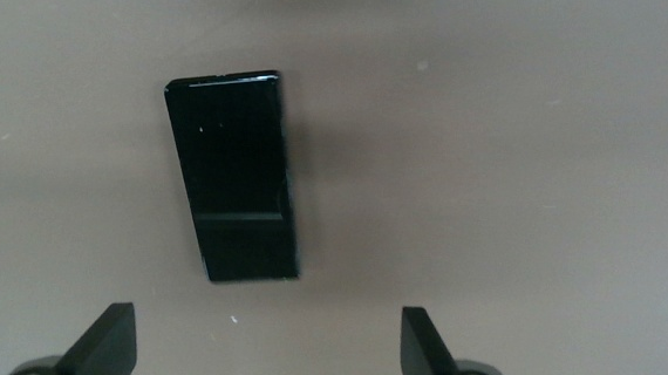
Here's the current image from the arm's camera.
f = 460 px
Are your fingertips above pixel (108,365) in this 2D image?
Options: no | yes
yes
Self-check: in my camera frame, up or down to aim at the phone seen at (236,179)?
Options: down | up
up
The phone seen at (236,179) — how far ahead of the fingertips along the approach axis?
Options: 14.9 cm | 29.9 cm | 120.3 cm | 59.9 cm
14.9 cm
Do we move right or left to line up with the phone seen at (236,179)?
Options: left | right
left
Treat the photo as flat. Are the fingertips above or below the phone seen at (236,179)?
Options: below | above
below
